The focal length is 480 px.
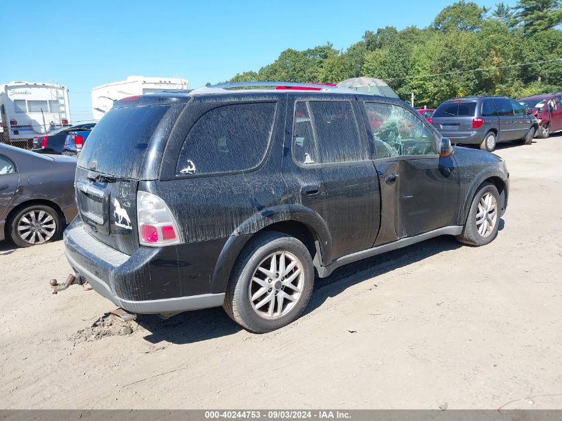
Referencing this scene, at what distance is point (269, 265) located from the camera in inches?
148

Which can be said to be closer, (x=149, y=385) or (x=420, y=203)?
(x=149, y=385)

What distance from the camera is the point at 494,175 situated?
18.6 ft

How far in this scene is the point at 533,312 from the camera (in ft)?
13.1

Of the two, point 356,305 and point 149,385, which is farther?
point 356,305

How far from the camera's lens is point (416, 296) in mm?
4398

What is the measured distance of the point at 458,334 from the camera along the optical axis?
366 centimetres

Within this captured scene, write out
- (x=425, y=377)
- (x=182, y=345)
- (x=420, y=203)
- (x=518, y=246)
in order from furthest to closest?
1. (x=518, y=246)
2. (x=420, y=203)
3. (x=182, y=345)
4. (x=425, y=377)

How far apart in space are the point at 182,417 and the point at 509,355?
7.47ft

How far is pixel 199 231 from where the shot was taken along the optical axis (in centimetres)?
329

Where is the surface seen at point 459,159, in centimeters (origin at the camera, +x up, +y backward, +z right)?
(56, -524, 197)

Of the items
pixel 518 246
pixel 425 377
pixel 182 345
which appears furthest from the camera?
pixel 518 246

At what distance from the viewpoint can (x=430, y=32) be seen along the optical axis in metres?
69.5

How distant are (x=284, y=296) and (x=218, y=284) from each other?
654 mm

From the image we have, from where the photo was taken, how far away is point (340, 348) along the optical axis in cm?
354

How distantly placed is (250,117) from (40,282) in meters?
3.15

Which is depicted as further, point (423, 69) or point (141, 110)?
point (423, 69)

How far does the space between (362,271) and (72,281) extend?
285 centimetres

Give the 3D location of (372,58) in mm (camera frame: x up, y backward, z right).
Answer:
(15580, -48594, 9321)

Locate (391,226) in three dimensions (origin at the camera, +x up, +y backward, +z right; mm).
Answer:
(-153, -4539, 1055)

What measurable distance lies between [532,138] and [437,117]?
5126 mm

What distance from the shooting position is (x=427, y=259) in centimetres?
539

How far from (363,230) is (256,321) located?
1.31 metres
